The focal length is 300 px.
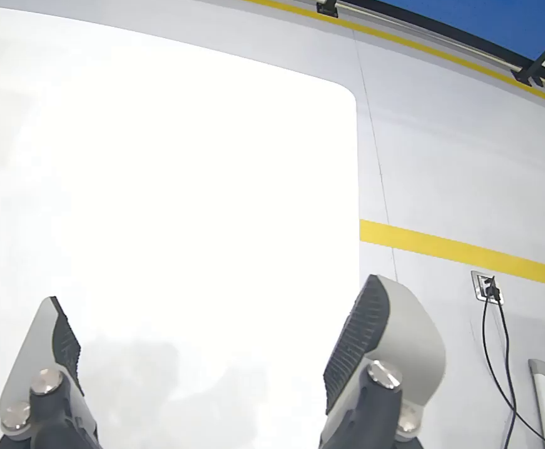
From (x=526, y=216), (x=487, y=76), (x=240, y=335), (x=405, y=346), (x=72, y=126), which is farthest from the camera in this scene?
(x=487, y=76)

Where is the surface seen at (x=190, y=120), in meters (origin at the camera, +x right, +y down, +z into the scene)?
(-0.095, -0.117, 0.350)

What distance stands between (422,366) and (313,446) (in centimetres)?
17.6

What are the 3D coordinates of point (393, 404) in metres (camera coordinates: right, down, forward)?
(0.029, 0.042, 0.070)

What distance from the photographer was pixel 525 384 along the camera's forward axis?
995mm

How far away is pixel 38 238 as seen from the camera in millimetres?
226

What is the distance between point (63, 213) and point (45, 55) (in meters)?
0.242

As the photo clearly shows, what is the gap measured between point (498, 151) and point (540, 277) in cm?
77.7

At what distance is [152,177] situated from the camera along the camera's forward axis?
0.292 meters

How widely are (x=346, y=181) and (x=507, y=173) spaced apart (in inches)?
69.68

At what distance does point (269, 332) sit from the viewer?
0.797 feet

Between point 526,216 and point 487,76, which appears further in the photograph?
point 487,76

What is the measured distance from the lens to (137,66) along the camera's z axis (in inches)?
14.85

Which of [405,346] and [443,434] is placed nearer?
[405,346]

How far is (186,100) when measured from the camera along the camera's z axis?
365mm

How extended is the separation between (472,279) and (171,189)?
4.111 feet

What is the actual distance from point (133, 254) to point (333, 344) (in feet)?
0.611

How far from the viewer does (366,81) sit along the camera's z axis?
1.825 metres

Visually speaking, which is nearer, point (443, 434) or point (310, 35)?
point (443, 434)

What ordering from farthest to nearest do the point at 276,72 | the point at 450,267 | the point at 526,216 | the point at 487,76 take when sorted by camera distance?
the point at 487,76 > the point at 526,216 > the point at 450,267 > the point at 276,72

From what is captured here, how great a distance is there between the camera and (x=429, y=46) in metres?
2.269

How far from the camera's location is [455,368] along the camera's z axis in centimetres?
94.7

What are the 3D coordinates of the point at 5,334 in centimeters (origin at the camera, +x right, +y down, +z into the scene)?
(-19.2, 7.9, 18.1)
